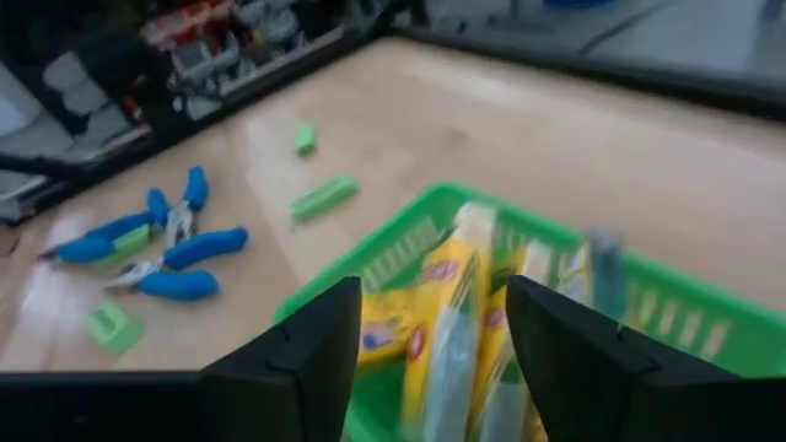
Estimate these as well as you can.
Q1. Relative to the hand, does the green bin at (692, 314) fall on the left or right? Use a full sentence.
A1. Measured against the claw, the green bin at (692, 314) lies right.

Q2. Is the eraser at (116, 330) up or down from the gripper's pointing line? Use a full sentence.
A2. For pointing at the eraser at (116, 330), the required vertical shift in the end effector's frame is down.

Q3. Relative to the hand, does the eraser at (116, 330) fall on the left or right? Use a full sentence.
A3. Measured against the claw, the eraser at (116, 330) lies left.

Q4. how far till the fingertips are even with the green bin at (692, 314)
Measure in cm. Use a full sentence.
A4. The fingertips would come level with the green bin at (692, 314) after a forward move of 1.7 cm.

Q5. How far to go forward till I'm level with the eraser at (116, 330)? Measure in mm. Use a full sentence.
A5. Measured along the approach axis, the fingertips are short of the eraser at (116, 330) by 141 mm.

